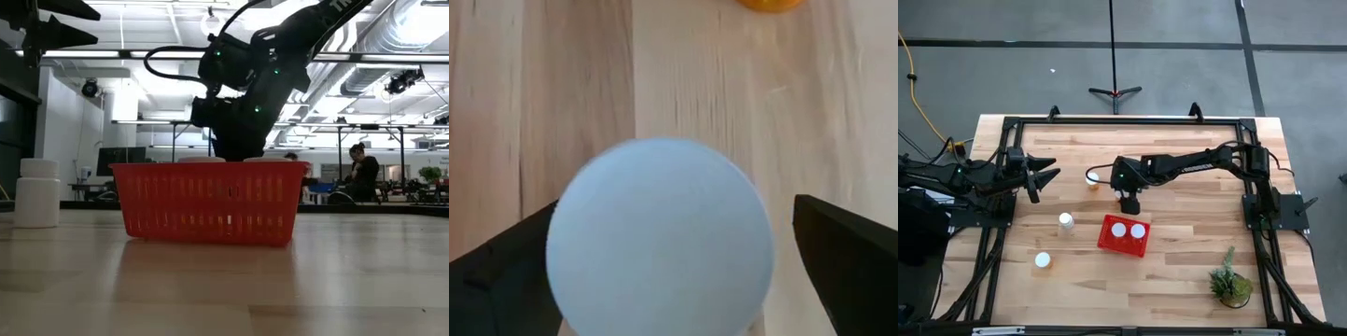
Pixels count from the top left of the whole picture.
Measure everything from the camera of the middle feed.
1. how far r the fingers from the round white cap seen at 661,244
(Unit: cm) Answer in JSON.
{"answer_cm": 3.8}
